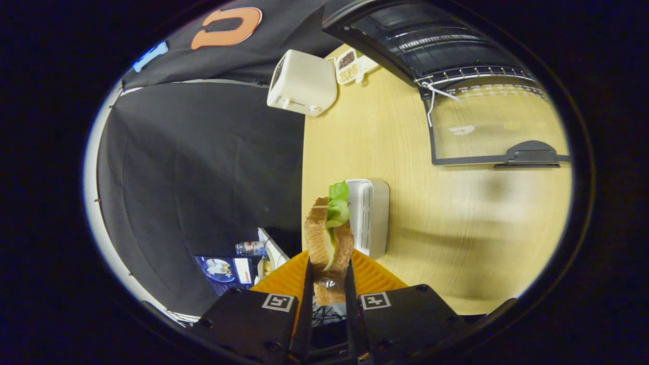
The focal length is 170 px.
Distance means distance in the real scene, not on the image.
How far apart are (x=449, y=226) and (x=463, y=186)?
0.07m

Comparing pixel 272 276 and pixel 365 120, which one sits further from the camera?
pixel 365 120

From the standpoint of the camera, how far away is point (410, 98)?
0.23 meters

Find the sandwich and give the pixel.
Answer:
[329, 238]

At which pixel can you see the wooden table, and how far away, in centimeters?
(396, 146), 26.6 centimeters

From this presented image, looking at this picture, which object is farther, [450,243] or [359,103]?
[359,103]

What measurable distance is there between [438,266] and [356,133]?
0.34m

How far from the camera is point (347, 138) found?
380 millimetres

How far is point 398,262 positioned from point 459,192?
17.2 cm

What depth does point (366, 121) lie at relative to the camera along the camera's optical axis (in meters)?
0.32

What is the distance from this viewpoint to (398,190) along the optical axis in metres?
0.26

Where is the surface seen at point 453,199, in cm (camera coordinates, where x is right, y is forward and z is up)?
(18.3, 17.9, -2.6)

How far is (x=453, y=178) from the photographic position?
18.1 centimetres

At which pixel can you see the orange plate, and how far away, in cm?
(376,277), 8.6 cm

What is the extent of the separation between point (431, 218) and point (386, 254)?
0.12m

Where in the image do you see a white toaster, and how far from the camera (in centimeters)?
[303, 83], 32.8 centimeters

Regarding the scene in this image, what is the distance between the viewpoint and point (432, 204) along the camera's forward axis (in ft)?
0.68

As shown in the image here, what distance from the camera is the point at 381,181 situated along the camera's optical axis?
10.65 inches

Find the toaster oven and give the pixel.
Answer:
(432, 44)

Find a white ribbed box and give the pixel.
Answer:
(370,215)

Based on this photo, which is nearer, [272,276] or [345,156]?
[272,276]

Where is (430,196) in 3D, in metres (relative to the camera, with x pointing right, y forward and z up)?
(0.160, 0.211, -0.023)

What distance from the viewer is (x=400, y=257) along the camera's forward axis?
236 mm
